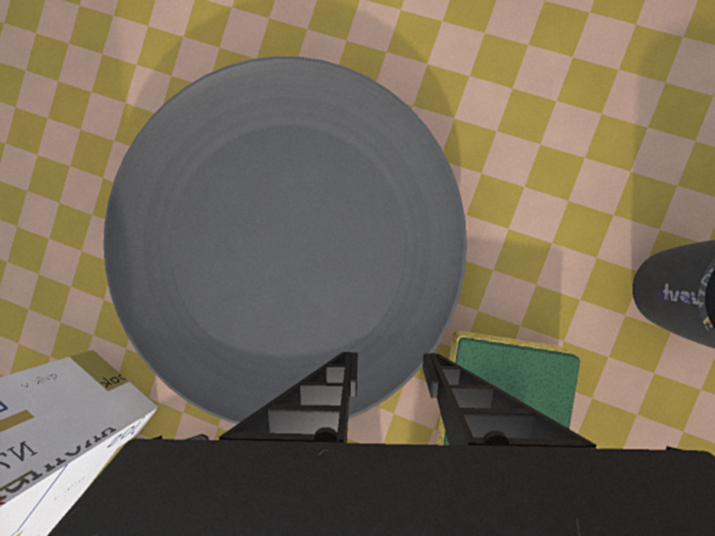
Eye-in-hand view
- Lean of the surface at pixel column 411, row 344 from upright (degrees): 62 deg
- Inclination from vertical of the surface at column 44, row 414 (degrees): 0 deg
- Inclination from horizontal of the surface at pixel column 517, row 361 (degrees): 0 deg
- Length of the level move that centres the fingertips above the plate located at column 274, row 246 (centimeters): 8.2 cm
